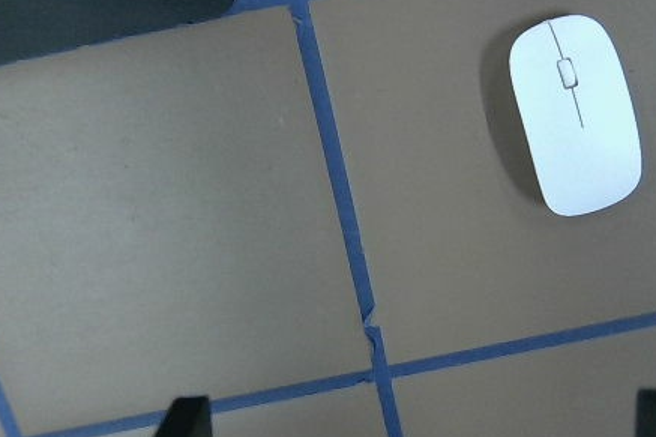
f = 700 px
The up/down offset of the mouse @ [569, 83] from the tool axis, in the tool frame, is 7.3 centimetres up.
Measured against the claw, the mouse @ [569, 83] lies right.
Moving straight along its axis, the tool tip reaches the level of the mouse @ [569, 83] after 19.6 centimetres.
